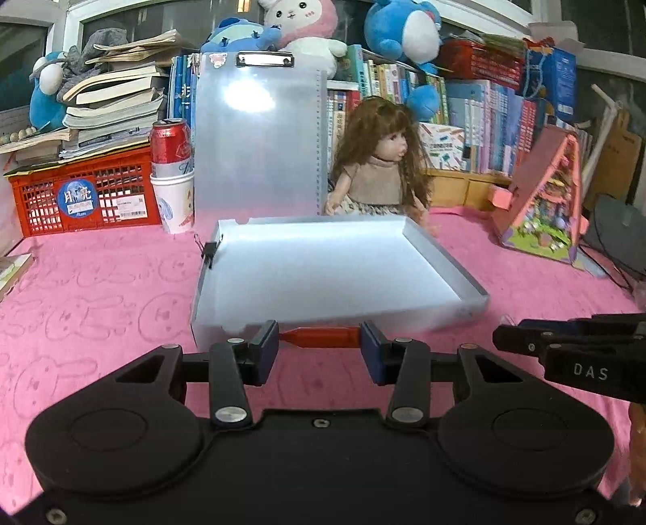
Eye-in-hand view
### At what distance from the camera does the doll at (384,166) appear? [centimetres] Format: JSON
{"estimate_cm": 48.6}

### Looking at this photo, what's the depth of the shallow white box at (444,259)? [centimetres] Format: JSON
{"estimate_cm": 37.8}

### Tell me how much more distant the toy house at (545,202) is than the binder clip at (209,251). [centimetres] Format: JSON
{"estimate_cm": 9.3}

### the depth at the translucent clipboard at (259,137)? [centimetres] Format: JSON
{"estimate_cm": 46.5}

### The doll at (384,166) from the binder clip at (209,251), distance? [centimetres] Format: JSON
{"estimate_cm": 31.5}

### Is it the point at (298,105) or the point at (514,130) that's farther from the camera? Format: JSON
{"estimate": "point at (514,130)"}

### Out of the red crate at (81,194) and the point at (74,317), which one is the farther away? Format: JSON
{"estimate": "red crate at (81,194)"}

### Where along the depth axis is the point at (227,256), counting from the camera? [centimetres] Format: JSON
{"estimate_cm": 39.0}

